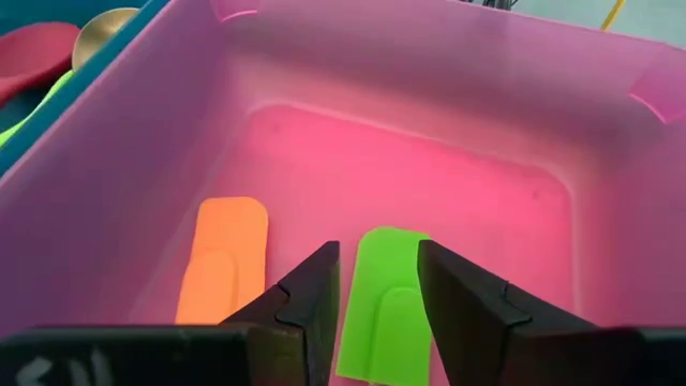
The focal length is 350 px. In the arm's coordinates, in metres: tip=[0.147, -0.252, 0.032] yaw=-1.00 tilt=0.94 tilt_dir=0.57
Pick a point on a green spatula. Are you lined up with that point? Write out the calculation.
Green spatula: pixel (384, 350)
Spot straight below the gripper: (370, 286)
Gap right in the picture ~ 0.004 m
Gap up in the picture ~ -0.023 m
Picture right, in the arm's axes = (cos(yaw), sin(yaw)) = (cos(-1.00), sin(-1.00)) = (0.540, -0.841)
Picture up, in the arm's axes = (-sin(yaw), cos(yaw)) = (0.841, 0.540)
Move = gap right * picture right + gap up * picture up = 0.004 * (0.540, -0.841) + (-0.023) * (0.841, 0.540) = (-0.017, -0.016) m
Target = tip + move = (0.147, -0.252) + (-0.017, -0.016) = (0.130, -0.268) m
Distance to move = sqrt((-0.017)**2 + (-0.016)**2) = 0.023 m
Lined up (within 0.02 m)? 0.023 >= 0.02, so no
